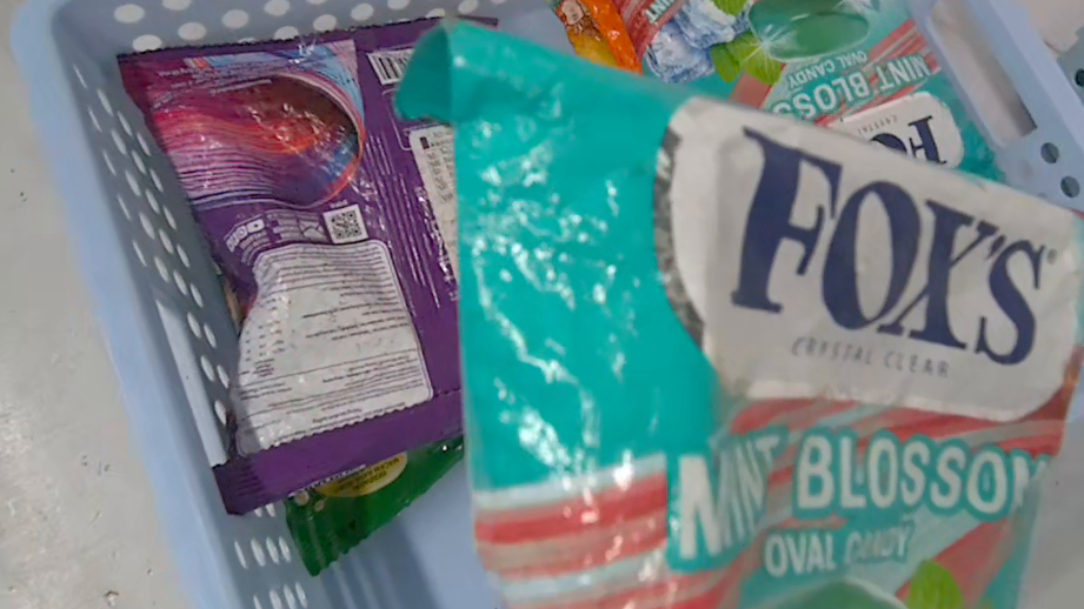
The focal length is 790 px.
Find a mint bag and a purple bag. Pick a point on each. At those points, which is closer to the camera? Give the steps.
Mint bag: pixel (776, 323), depth ≈ 7.8 cm
Purple bag: pixel (320, 186), depth ≈ 27.2 cm
Depths: 7.8 < 27.2
Closer: mint bag
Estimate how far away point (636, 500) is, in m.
0.068
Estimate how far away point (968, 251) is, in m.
0.095
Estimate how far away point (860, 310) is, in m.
0.086
